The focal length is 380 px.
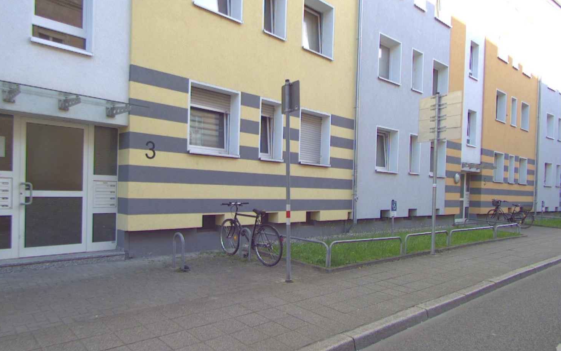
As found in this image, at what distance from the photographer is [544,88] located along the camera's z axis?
74.1ft

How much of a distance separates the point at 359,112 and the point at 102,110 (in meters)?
7.35

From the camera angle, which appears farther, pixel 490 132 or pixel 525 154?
pixel 525 154

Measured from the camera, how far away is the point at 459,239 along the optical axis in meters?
10.6

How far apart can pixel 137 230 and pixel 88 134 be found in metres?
1.79

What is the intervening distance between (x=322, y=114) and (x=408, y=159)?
167 inches

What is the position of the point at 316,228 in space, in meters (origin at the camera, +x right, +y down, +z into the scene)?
(0.95, 1.35, 10.22)

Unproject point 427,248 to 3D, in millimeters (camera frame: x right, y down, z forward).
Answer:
(3367, 1615, 8988)

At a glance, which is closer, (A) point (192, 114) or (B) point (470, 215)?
(A) point (192, 114)

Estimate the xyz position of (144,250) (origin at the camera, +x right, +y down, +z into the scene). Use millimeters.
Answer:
(-2479, 1310, 6644)

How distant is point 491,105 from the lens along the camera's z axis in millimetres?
17816

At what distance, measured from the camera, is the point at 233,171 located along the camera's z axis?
7966mm

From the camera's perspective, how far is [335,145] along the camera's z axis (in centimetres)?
1056

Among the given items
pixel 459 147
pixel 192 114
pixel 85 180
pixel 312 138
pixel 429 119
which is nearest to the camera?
pixel 85 180

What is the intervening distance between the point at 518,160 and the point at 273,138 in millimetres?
16340

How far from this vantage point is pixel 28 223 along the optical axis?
554cm

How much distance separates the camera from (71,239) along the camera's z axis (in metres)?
6.01

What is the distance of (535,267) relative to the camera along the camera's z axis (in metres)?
7.97

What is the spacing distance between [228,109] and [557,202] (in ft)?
78.8

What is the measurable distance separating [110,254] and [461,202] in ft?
46.1

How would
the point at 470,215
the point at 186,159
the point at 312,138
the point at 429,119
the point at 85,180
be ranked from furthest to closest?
the point at 470,215, the point at 312,138, the point at 429,119, the point at 186,159, the point at 85,180

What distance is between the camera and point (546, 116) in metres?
23.0

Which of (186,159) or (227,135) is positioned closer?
(186,159)
